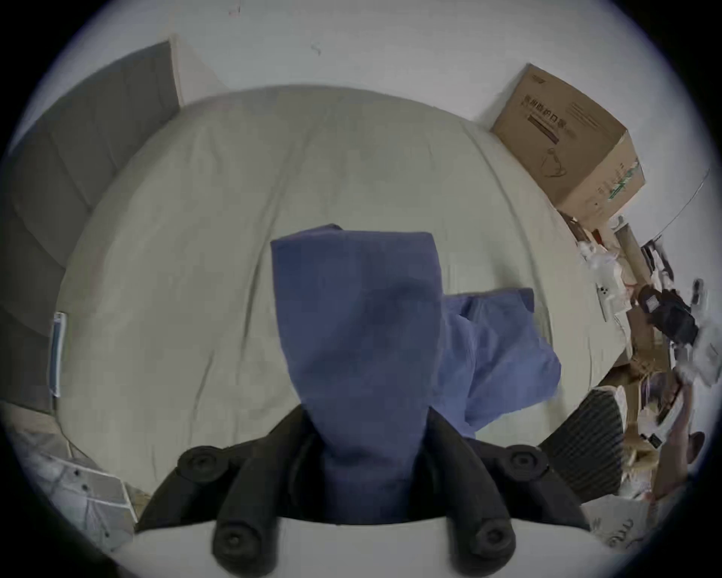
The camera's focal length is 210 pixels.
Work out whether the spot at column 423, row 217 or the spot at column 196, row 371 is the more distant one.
the spot at column 423, row 217
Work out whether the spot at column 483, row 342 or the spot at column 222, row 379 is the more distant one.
the spot at column 483, row 342
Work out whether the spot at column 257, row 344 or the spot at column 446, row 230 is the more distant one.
the spot at column 446, row 230
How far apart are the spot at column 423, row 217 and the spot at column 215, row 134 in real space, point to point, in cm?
55.3 centimetres
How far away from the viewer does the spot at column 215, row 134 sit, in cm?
36.4 centimetres
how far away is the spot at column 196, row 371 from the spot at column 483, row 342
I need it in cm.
34.0 centimetres
